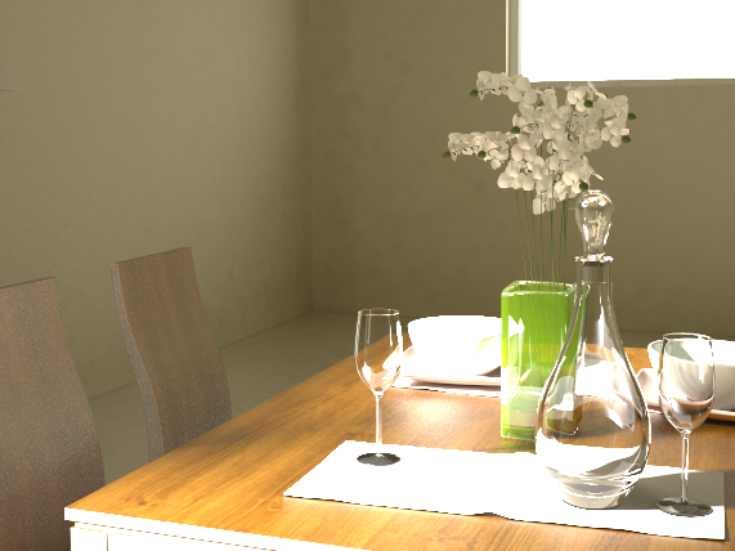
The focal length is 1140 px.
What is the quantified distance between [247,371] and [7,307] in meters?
4.08

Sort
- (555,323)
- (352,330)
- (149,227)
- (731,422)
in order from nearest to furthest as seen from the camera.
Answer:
(555,323), (731,422), (149,227), (352,330)

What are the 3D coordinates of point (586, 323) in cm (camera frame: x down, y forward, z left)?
(6, 154, -29)

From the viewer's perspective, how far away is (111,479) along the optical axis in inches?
168

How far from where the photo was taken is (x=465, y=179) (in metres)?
7.55

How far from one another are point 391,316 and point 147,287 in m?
0.97

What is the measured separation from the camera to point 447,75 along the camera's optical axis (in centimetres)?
750

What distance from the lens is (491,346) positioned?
2247 mm

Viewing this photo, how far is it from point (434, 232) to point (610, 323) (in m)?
6.14

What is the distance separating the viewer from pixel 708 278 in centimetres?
710

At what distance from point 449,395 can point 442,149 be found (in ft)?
18.0

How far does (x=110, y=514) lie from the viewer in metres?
1.55

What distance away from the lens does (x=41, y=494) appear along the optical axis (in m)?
2.06

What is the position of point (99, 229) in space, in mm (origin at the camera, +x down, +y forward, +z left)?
(-221, 5478, 1293)

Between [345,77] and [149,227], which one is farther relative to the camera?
[345,77]

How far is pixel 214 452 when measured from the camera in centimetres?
184

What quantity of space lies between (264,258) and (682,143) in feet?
8.85

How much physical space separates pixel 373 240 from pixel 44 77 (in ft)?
10.7

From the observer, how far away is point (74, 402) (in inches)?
86.4

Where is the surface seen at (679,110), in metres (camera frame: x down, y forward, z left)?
(-1.02, 7.03, -1.92)

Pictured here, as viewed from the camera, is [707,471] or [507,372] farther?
[507,372]

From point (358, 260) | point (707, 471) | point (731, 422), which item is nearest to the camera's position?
point (707, 471)

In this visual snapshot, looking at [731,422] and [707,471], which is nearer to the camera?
[707,471]
